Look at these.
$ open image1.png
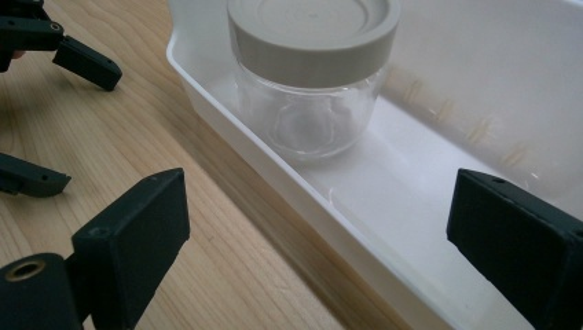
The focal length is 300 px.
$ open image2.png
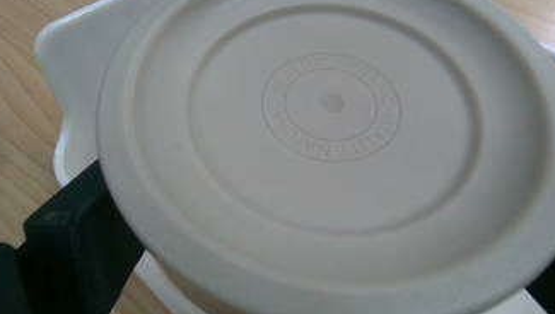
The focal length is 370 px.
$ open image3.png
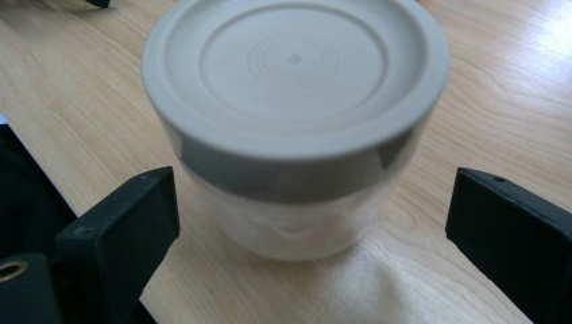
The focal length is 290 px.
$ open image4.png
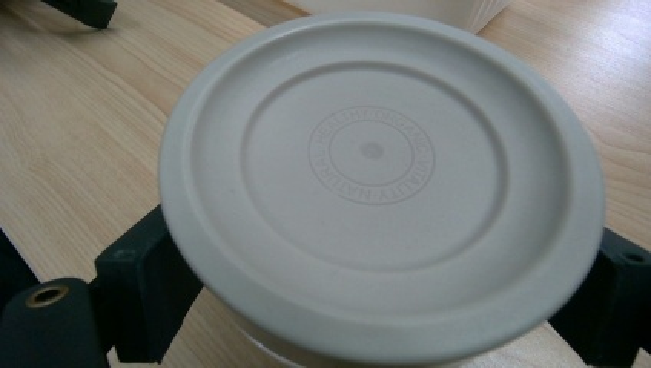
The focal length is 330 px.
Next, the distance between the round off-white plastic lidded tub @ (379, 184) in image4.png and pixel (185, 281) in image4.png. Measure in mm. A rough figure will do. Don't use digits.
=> fifty-three millimetres
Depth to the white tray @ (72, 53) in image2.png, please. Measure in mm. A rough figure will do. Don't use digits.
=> one hundred thirty millimetres
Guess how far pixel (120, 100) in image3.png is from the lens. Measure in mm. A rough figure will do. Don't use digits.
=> one hundred ninety millimetres
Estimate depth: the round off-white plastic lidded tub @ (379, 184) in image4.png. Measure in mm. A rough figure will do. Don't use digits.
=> seventy-six millimetres
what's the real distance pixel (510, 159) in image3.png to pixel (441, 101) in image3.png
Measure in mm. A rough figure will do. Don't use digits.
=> fifty millimetres
